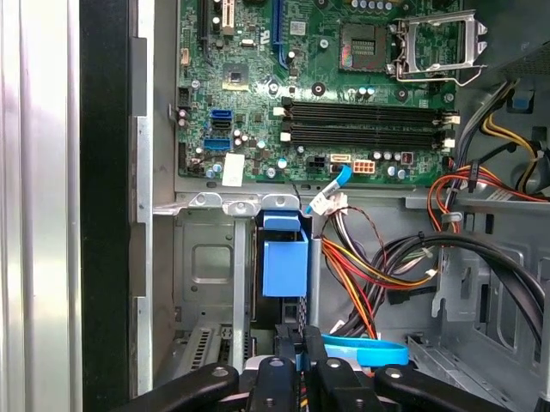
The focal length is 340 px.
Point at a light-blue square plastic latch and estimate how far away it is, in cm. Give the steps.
Pixel: (285, 255)
Edge pixels: (284, 296), (286, 214)
Span in the image = √((286 - 284)² + (296 - 214)²) = 82 px
True span ≈ 3.9 cm
Depth = focal length · true span / span in the image = 340 · 3.9 / 82 = 16.2 cm
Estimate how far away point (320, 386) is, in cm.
10.4
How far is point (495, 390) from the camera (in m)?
0.247
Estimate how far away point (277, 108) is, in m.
0.272
